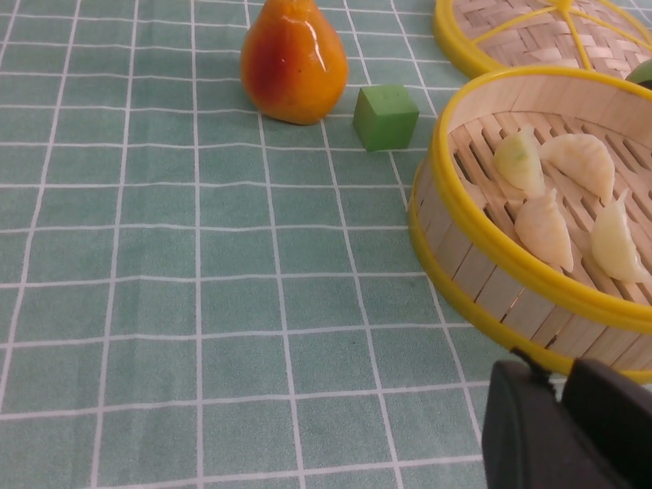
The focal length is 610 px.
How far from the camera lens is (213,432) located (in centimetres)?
29.9

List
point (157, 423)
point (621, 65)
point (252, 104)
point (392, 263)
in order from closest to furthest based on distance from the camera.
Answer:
point (157, 423) → point (392, 263) → point (252, 104) → point (621, 65)

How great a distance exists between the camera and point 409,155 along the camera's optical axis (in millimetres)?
457

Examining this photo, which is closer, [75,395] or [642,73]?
[75,395]

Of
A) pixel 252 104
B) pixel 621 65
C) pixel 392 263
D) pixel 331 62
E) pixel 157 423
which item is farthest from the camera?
pixel 621 65

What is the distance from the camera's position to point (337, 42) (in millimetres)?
440

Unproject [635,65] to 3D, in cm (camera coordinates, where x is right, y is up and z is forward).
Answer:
(27.3, 15.8, 55.4)

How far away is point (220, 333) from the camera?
336 mm

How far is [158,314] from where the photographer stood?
1.106 ft

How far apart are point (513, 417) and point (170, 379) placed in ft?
0.807

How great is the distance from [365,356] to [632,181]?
0.238m

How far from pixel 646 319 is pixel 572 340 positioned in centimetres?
3.8

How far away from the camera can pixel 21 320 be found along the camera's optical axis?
0.322 metres

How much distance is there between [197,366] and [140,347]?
1.26 inches

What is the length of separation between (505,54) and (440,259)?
0.254 metres

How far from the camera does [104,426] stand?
29.3cm

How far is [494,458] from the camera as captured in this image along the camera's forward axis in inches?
4.28

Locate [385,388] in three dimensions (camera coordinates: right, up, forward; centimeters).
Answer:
(3.2, -7.7, 33.0)

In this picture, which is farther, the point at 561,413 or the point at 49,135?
the point at 49,135

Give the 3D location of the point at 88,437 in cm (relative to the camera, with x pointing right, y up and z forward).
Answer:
(-11.3, -9.2, 28.9)

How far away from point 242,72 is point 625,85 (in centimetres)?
27.4

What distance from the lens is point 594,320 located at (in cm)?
31.4

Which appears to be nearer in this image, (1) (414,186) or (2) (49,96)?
(1) (414,186)
